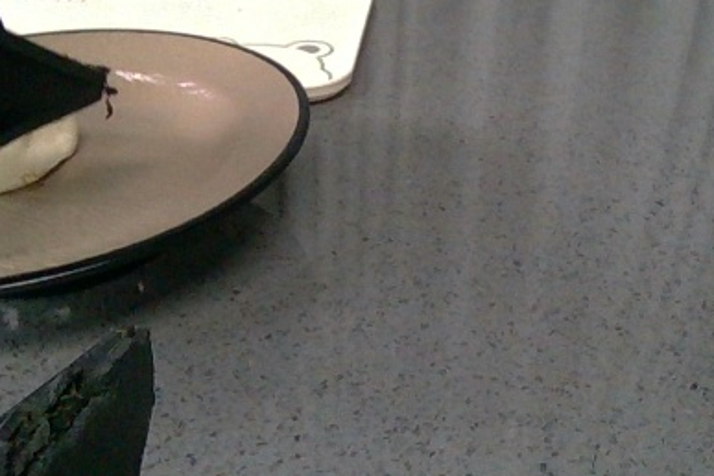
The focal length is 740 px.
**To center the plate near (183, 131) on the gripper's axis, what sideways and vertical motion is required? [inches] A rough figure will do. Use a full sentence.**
The alignment correction needed for the plate near (183, 131) in gripper coordinates is 4 inches to the left and 3 inches down.

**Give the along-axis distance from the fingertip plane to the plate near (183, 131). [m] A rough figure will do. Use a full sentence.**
In the gripper's forward direction, the gap from the tips to the plate near (183, 131) measures 0.24 metres.

